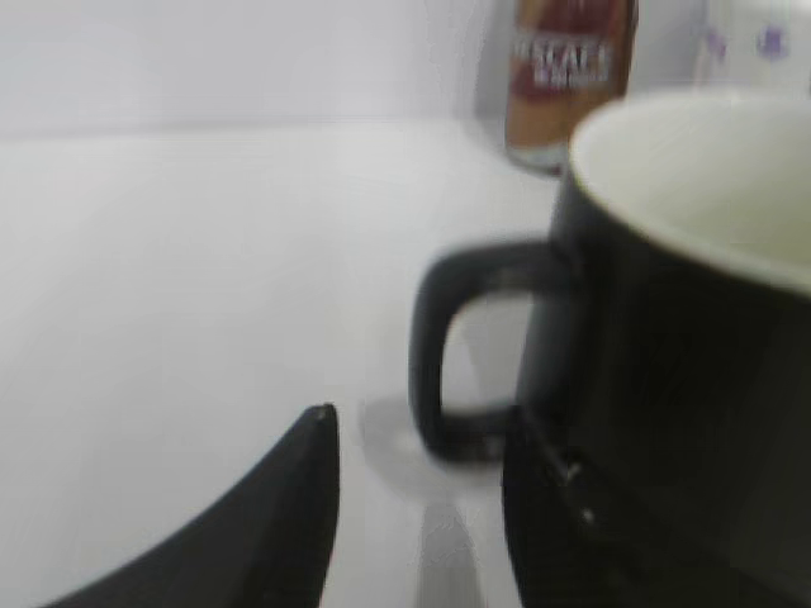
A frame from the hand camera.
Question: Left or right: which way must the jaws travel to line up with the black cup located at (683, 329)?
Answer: Right.

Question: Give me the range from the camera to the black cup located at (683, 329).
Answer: About 4.0 inches.

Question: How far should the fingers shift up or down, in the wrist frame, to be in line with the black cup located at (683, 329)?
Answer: Up 1.3 inches.

